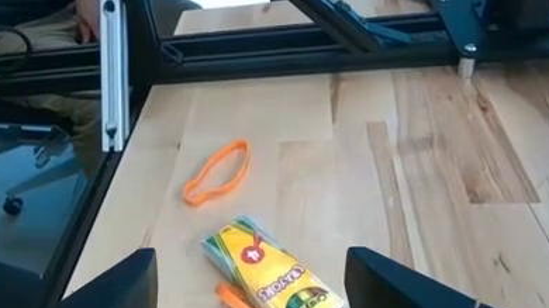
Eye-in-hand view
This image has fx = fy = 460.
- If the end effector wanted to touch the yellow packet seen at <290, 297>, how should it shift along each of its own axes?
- right: 3.1 centimeters, then down: 9.7 centimeters, then forward: 12.6 centimeters
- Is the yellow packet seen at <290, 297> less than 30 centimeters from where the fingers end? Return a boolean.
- true
